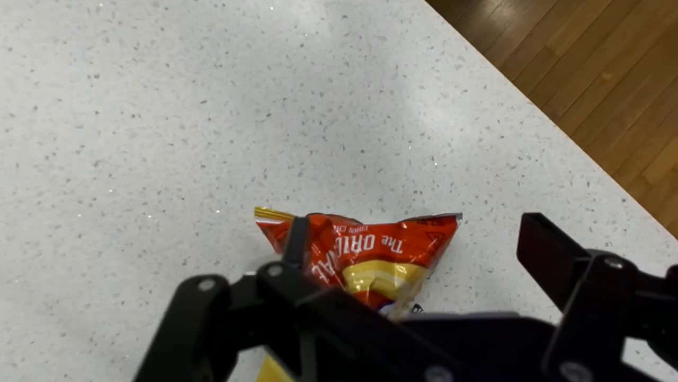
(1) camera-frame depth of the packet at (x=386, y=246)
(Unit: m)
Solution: Around 0.200 m
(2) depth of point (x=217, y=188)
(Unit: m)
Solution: Around 0.241 m
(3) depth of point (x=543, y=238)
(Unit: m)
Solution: Around 0.139 m
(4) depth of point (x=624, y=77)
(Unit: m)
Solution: Around 1.120 m
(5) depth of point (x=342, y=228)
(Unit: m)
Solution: Around 0.202 m
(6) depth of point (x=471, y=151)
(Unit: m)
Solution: Around 0.246 m
